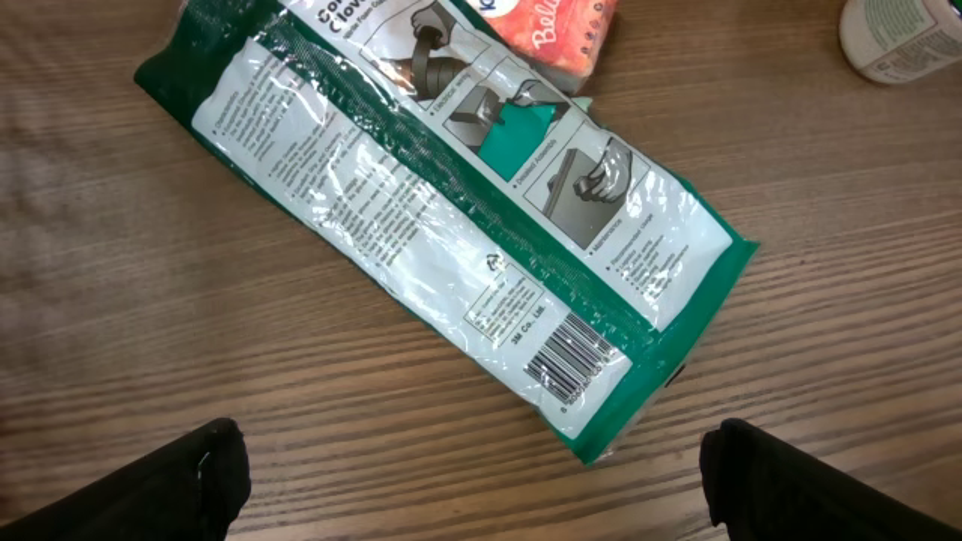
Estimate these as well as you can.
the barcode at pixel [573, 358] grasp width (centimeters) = 2.9
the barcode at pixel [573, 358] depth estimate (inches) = 9.1
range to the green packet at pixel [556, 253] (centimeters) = 22.4
